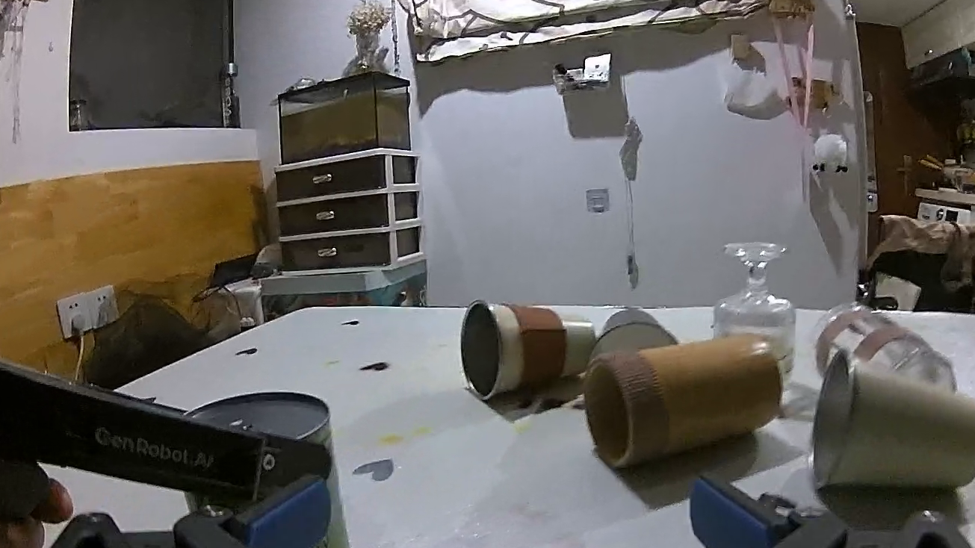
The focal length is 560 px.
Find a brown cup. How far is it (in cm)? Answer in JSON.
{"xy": [682, 402], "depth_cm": 31.6}
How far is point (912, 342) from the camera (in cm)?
30.7
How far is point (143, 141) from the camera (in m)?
1.096
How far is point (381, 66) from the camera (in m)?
1.315
